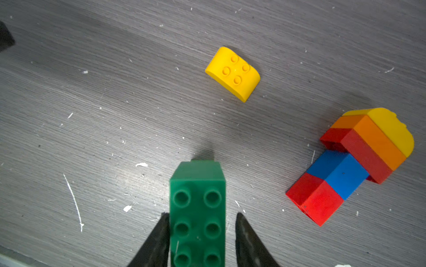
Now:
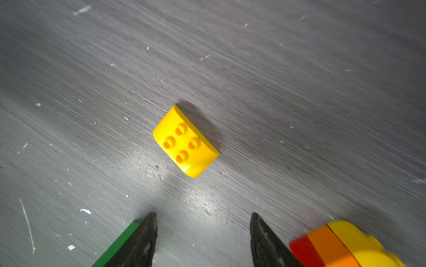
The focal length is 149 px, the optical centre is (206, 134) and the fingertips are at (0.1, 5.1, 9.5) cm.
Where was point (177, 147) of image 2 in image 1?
[232, 73]
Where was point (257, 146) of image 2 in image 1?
[285, 69]
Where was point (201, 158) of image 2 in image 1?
[252, 77]
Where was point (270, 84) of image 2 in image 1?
[287, 23]
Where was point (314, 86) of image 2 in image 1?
[315, 20]
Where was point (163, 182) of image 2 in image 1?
[215, 116]
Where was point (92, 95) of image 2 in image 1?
[143, 54]
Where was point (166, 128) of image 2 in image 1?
[220, 60]
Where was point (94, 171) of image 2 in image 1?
[149, 122]
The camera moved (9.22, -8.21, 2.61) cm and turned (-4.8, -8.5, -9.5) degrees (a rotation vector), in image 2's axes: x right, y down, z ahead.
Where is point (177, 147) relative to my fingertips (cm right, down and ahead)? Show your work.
In image 1: (232, 73)
Lens distortion: small
Corrected for the turn = (232, 73) rotated by (4.8, 8.5, 9.5) degrees = (269, 62)
Parallax in x = 269 − 177 = 92 px
Pixels from centre = 269 − 206 = 63 px
Depth = (focal length × move right − pixels from centre × move ahead) / parallax = (149 × 9.22 − 63 × 2.61) / 92 = (1373.78 − 164.43) / 92 = 1209.35 / 92 = 13.1 cm
Right of the camera = (x − centre x) × depth / focal length = (177 − 206) × 13.1 / 149 = -2.5 cm
Down from the camera = (y − centre y) × depth / focal length = (147 − 134) × 13.1 / 149 = 1.1 cm
From the fingertips = (right, down, depth) − fingertips = (-2.5, 1.1, 13.1) − (0.1, 5.1, 9.5) = (-2.6, -4.0, 3.6) cm
Between the fingers? no
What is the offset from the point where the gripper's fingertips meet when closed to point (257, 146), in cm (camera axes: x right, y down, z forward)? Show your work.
In image 1: (285, 69)
Lens distortion: small, but non-square pixels can throw off triangulation
Depth by eye ≈ 14.0 cm
Right of the camera = (x − centre x) × depth / focal length = (257 − 206) × 14.0 / 149 = 4.8 cm
Down from the camera = (y − centre y) × depth / focal length = (146 − 134) × 14.0 / 149 = 1.1 cm
From the fingertips = (right, down, depth) − fingertips = (4.8, 1.1, 14.0) − (0.1, 5.1, 9.5) = (4.7, -4.0, 4.5) cm
Between the fingers? no
